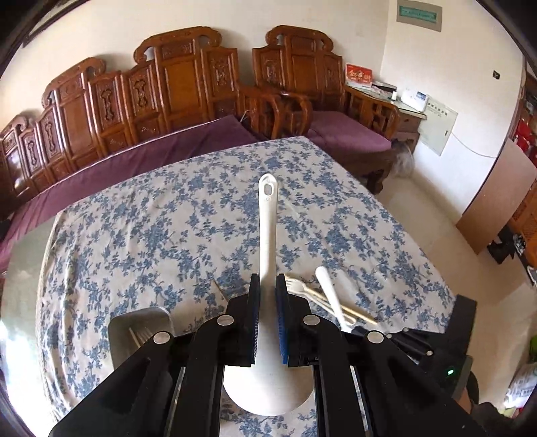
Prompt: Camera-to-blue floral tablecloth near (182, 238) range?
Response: 410 mm

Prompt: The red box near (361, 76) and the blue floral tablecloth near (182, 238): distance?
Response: 1742 mm

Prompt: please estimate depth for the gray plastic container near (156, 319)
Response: 279 mm

